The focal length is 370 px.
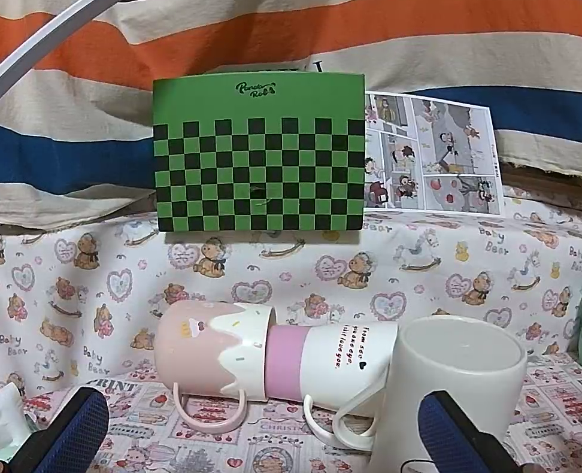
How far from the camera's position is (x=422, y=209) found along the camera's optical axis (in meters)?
0.410

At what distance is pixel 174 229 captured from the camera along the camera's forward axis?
0.966 feet

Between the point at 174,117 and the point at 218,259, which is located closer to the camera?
the point at 174,117

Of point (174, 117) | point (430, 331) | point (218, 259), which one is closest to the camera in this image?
point (430, 331)

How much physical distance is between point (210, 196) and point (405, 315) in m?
0.213

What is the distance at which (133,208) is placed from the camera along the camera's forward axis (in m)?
0.359

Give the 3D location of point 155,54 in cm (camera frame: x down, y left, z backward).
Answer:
(-19.2, 13.3, -32.9)

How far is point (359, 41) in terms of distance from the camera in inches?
16.21

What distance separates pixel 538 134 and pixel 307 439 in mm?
450

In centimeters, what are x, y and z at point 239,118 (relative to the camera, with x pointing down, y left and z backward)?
(-9.3, 3.9, -27.6)

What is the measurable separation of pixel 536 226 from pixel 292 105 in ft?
1.069

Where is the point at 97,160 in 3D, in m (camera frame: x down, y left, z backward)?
(-0.083, 0.194, -0.334)

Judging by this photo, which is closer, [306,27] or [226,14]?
[226,14]

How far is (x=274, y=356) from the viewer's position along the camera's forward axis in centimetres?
26.8

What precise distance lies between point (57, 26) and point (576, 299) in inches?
21.45

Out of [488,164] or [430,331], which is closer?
[430,331]

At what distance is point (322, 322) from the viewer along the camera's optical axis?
0.336 metres

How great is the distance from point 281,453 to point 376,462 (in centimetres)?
7.9

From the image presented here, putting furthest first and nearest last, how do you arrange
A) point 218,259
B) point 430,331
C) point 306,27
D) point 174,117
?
point 306,27 → point 218,259 → point 174,117 → point 430,331

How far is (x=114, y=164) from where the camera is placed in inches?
13.46

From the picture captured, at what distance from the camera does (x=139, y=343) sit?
31.5 centimetres

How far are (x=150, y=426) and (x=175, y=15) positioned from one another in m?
0.377

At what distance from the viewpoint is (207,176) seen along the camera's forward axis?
0.285m
